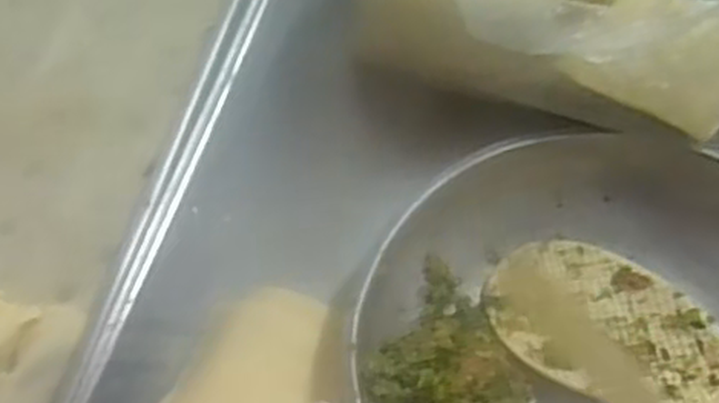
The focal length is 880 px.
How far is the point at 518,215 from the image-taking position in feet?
1.61

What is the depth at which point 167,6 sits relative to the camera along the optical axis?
49.6cm

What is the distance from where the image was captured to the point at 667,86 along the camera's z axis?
425 millimetres

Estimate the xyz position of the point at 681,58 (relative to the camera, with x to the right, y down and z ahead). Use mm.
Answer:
(144, -63, 418)

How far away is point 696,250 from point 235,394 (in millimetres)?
250

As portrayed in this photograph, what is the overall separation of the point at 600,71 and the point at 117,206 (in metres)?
0.24

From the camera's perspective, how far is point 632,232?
482 millimetres

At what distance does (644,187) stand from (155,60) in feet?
0.88

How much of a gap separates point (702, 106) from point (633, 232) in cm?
7.8

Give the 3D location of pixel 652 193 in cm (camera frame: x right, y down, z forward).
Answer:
(15.2, -0.2, 47.6)

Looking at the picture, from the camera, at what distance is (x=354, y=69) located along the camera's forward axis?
533 millimetres

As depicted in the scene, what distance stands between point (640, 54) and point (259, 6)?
0.676 feet

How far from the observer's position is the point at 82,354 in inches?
15.36

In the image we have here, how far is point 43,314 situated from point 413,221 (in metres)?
0.19

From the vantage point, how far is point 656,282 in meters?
0.45

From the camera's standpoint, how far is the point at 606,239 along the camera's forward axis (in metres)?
0.49

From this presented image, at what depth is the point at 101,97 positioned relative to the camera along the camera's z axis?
0.47 meters

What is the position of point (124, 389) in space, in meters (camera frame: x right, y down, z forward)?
(-0.122, 0.098, 0.442)
